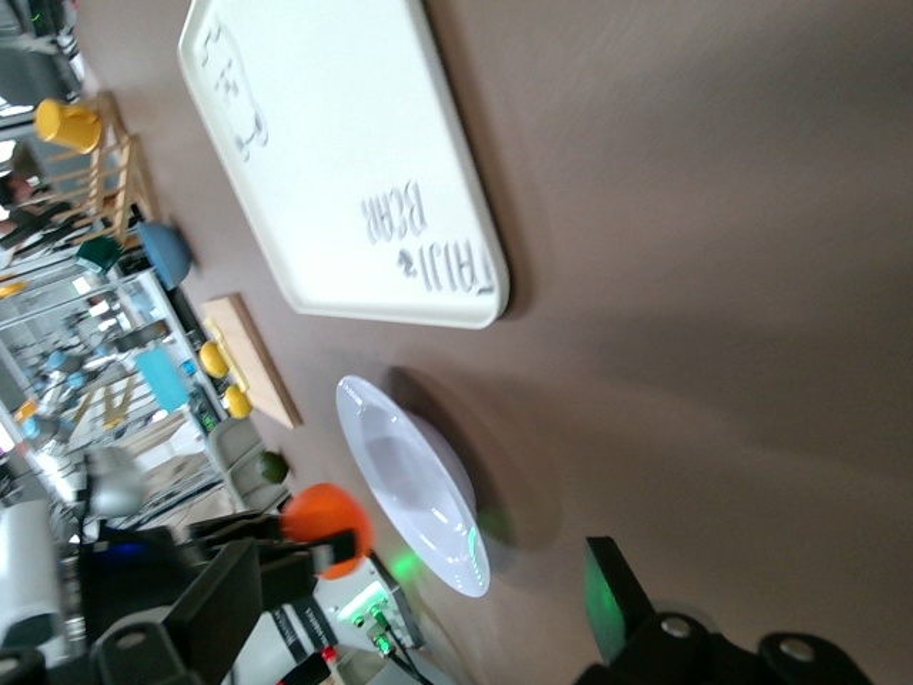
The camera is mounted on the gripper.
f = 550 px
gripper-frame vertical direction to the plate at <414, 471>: Down.
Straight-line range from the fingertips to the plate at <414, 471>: 36.1 cm.
